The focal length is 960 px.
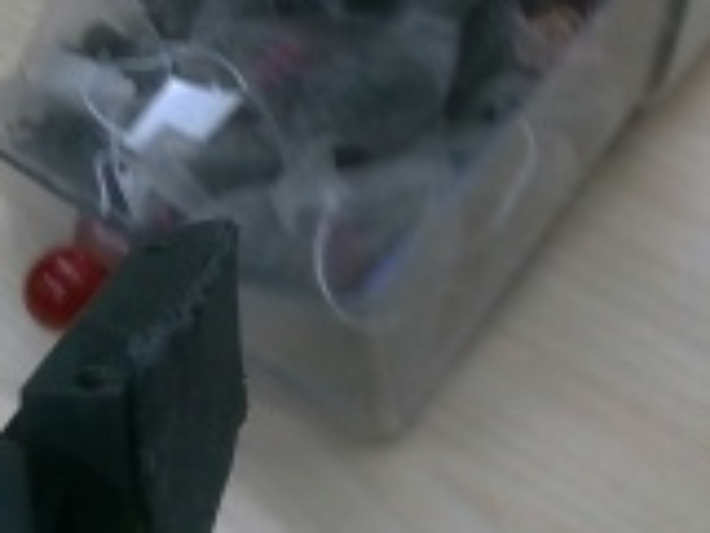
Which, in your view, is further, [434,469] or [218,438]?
[434,469]

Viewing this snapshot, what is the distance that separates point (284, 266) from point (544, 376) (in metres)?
0.075

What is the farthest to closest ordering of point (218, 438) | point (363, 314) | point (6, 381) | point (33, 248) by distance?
point (33, 248) → point (6, 381) → point (363, 314) → point (218, 438)

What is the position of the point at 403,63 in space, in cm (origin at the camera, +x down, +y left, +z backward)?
(-4.0, -1.0, -18.9)

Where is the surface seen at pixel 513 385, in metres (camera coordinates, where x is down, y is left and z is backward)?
(0.026, -0.035, -0.208)

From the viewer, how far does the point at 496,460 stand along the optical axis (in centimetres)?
19.7

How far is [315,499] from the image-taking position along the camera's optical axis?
0.631 ft

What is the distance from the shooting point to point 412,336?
17.2 cm

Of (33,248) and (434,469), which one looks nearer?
(434,469)

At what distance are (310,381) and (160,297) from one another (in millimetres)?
106

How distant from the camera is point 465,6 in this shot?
0.194 m

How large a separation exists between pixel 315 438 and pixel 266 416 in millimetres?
12

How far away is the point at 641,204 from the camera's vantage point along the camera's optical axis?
0.239 metres

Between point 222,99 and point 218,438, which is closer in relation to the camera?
point 218,438

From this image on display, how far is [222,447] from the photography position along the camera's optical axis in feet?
0.300

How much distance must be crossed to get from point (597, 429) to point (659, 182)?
0.076 metres

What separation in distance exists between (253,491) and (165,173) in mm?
65

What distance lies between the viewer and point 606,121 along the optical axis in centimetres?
21.7

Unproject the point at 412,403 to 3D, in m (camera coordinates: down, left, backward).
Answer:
(0.027, -0.012, -0.193)

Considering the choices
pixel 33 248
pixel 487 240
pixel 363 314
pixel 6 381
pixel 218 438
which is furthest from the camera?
pixel 33 248

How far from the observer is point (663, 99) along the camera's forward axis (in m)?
0.262

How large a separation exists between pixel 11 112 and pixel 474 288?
0.344 feet

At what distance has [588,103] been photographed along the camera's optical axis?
0.198m
